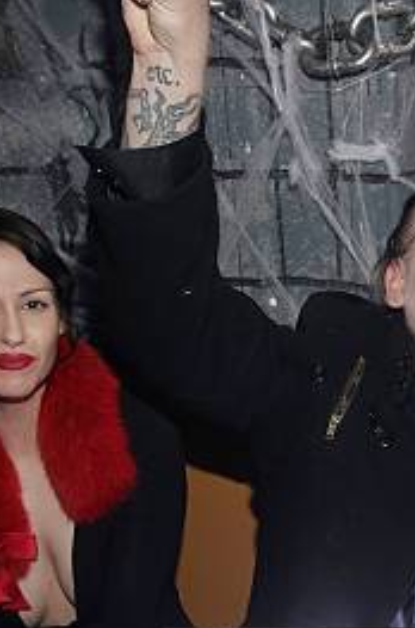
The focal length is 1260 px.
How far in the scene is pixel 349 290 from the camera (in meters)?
2.87

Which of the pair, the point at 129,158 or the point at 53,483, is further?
the point at 53,483

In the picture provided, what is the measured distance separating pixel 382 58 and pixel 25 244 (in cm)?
93

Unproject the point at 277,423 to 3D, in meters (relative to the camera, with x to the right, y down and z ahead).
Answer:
(0.12, 0.19, 2.13)

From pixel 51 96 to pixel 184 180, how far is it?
4.35ft

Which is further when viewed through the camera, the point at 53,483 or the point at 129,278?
the point at 53,483

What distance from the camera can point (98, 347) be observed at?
3113 mm

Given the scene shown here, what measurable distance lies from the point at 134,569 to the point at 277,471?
31 centimetres

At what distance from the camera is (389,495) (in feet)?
6.60

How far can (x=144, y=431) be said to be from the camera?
2285 mm

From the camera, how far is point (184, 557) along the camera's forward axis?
2724 mm

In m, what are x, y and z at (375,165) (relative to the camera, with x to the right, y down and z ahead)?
(0.37, -0.32, 2.78)

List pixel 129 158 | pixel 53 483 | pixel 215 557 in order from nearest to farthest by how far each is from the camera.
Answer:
1. pixel 129 158
2. pixel 53 483
3. pixel 215 557

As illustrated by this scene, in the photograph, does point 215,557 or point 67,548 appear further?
point 215,557

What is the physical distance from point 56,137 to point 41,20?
27 centimetres

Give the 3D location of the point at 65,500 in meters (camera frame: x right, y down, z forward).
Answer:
(-0.25, 0.33, 2.22)

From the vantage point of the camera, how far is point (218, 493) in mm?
2651

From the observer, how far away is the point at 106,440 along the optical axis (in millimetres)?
2240

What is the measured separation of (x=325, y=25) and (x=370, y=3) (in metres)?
0.11

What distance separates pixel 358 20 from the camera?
2.72m

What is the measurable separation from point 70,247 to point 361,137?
81cm

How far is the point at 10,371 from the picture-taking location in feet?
7.28

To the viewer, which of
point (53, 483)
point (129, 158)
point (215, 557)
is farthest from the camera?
point (215, 557)
